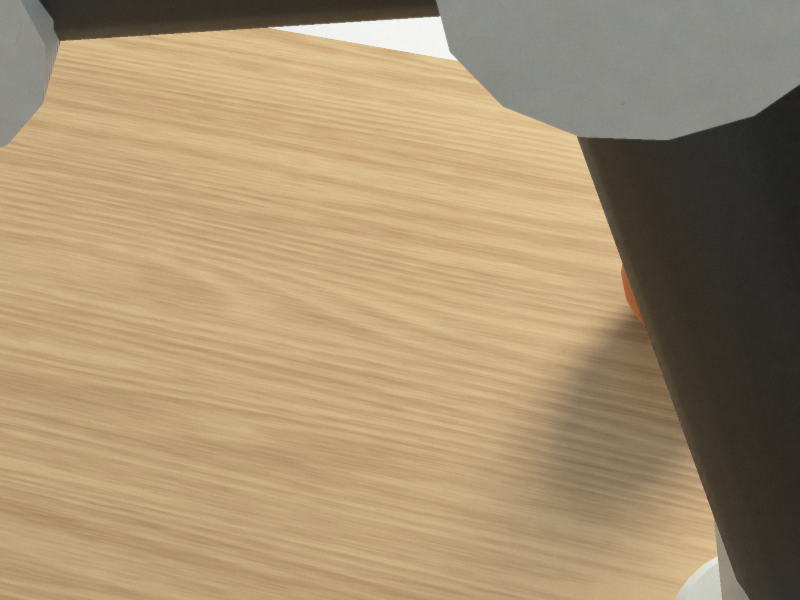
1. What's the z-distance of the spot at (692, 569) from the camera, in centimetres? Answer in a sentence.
The distance between the camera and the spot at (692, 569) comes out to 66.8 cm.
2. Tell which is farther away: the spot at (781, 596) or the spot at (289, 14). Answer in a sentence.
As for the spot at (781, 596) and the spot at (289, 14), the farther away is the spot at (781, 596).
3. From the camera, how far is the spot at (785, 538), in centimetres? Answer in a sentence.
The depth of the spot at (785, 538) is 46.7 cm.
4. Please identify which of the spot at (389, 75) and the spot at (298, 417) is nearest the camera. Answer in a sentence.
Between the spot at (389, 75) and the spot at (298, 417), the one closer to the camera is the spot at (298, 417).
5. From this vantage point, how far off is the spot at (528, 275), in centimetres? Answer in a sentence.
In camera coordinates, the spot at (528, 275) has a depth of 77.8 cm.
